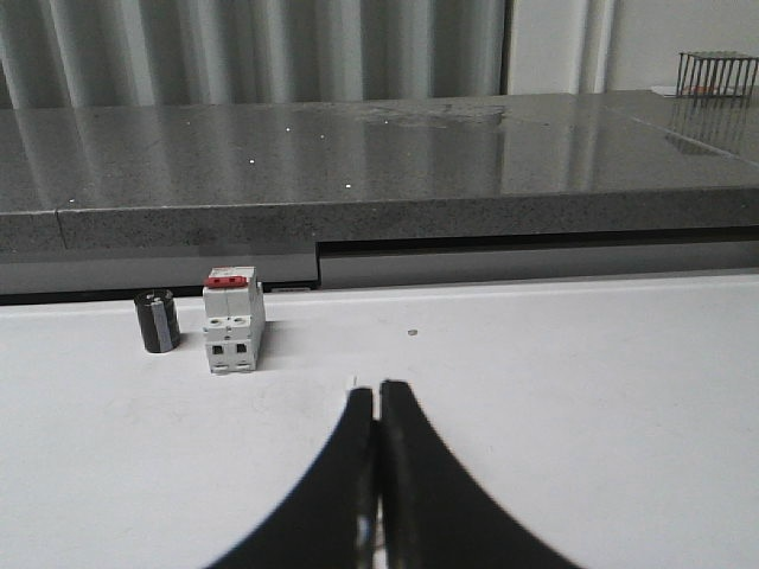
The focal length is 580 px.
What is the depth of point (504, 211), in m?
0.554
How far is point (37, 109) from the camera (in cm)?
106.8
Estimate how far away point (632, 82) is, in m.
1.148
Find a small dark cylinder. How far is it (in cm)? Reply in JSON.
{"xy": [157, 313], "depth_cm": 47.4}
